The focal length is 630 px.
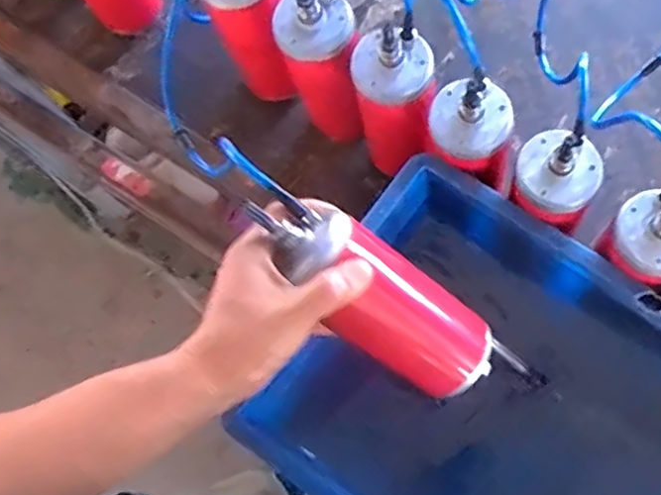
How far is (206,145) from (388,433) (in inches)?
15.47

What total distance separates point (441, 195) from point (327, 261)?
0.188 metres

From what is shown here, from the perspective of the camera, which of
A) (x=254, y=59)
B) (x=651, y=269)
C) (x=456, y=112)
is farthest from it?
(x=254, y=59)

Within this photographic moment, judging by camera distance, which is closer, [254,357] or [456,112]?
[254,357]

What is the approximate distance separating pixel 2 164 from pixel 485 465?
58.38 inches

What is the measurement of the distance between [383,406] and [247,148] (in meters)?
0.363

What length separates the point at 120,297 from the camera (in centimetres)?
162.7

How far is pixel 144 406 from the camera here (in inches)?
16.36

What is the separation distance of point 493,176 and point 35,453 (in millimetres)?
432

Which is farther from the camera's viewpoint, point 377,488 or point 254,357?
point 377,488

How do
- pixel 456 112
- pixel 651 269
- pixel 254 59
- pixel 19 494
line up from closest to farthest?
1. pixel 19 494
2. pixel 651 269
3. pixel 456 112
4. pixel 254 59

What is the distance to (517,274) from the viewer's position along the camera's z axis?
0.574 meters

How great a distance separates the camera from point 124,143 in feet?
4.442

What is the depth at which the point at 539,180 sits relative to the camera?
51.2 centimetres

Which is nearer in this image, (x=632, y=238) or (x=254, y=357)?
(x=254, y=357)

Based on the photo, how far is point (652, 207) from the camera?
0.480 m

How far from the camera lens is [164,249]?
62.83 inches

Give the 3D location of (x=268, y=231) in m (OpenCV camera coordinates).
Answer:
(-0.040, -0.010, 0.454)

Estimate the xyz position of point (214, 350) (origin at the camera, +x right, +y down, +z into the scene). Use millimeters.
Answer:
(-72, 69, 425)

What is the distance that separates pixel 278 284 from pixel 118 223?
123.3 centimetres

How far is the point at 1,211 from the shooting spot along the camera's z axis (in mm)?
1589

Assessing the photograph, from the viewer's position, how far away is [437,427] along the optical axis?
22.75 inches

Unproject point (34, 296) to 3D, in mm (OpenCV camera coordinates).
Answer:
(-662, 122, 1605)
